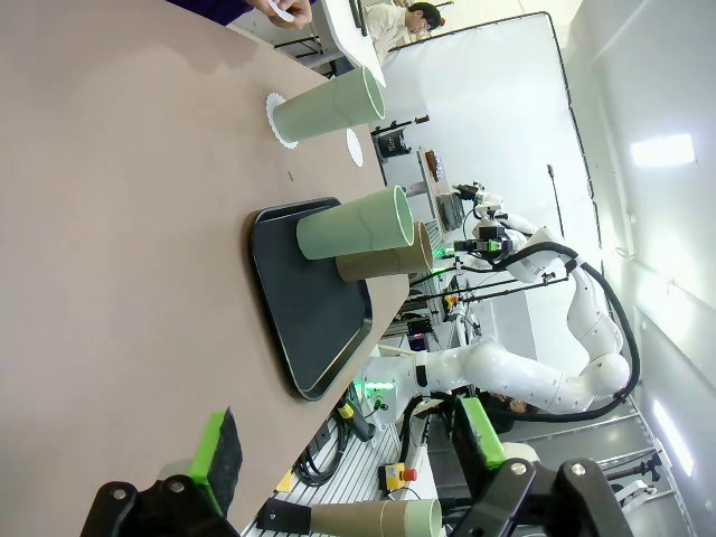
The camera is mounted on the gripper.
<question>camera to the spot at pixel 695,366 longer than camera to the spot at pixel 555,21? Format: JSON</question>
<answer>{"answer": false}</answer>
<question>What distance separates the spot at pixel 182,307 from the camera (centimetres)? Format: JSON</question>
<answer>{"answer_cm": 35.9}</answer>
<question>Could you estimate how far the spot at pixel 465,172 is from the camera (centimetres)? Format: JSON</question>
<answer>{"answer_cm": 334.7}</answer>
